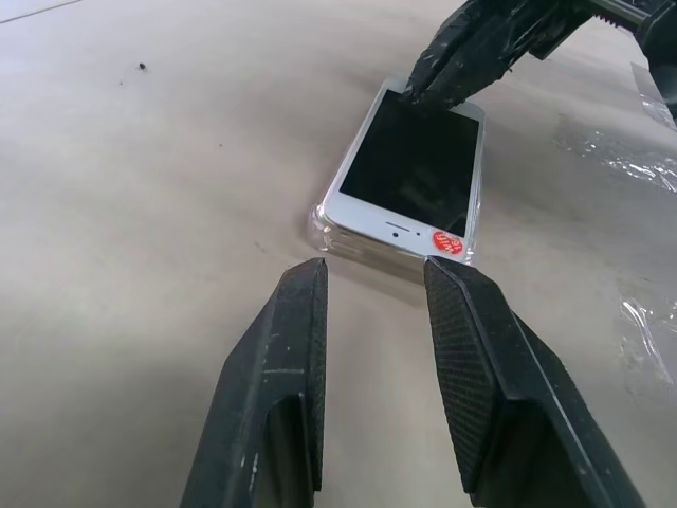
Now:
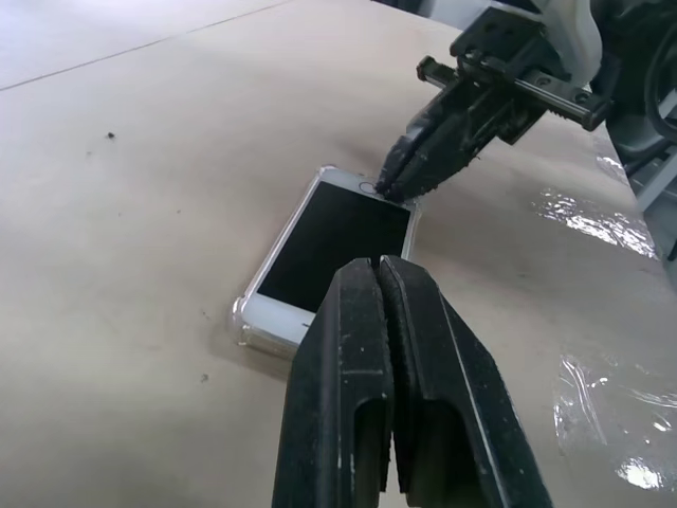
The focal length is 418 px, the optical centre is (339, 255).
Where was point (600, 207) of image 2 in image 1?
[649, 153]
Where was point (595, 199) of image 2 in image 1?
[643, 144]
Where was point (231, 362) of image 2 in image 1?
hidden
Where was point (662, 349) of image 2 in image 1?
out of view
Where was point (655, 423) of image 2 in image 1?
out of view
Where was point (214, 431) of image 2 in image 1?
hidden
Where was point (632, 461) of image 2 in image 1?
out of view
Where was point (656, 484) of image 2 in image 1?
out of view
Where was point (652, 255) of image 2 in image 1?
out of view
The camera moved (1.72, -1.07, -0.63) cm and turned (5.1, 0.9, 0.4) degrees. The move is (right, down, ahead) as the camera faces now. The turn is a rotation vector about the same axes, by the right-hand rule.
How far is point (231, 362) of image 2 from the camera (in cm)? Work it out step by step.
Match in image 1: hidden, so can't triangulate
Estimated depth ≈ 12.6 cm
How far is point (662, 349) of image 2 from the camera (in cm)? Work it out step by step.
Match in image 1: out of view, so can't triangulate
Estimated depth ≈ 17.5 cm
